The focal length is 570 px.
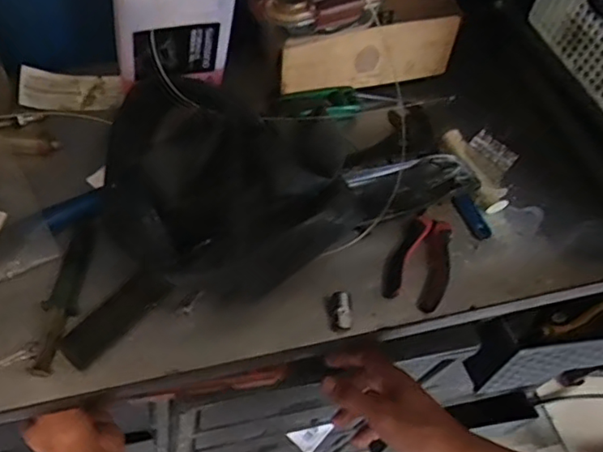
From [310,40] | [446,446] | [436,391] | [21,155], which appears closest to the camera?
[446,446]

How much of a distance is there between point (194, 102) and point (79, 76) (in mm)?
178

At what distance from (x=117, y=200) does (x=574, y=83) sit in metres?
0.518

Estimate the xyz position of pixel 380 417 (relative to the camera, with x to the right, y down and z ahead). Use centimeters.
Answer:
(6.7, 17.3, 53.3)

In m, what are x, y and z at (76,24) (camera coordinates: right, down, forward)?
(-0.257, -0.232, 0.613)

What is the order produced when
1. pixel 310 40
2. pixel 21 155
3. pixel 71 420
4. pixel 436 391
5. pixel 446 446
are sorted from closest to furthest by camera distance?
pixel 71 420 < pixel 446 446 < pixel 21 155 < pixel 310 40 < pixel 436 391

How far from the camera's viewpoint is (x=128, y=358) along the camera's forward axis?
52.1 cm

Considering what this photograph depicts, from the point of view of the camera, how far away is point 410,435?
0.529 metres

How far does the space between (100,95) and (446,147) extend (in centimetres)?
41.8

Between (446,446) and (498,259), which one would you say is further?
(498,259)

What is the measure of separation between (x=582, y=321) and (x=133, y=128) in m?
0.661

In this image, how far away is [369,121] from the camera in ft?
2.350

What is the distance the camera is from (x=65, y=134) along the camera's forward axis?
1.998 ft

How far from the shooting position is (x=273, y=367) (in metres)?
0.569

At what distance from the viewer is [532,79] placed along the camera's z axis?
77.0cm

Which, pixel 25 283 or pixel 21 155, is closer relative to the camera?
pixel 25 283

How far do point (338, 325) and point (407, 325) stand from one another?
0.222ft

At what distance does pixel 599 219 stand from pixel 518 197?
0.352 ft

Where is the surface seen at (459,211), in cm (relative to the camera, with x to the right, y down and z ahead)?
(16.1, -1.5, 64.9)

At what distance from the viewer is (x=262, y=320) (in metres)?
0.568

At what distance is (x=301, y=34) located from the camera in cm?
62.3

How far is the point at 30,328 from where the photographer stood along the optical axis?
0.499 meters

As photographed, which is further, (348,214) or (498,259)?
(498,259)
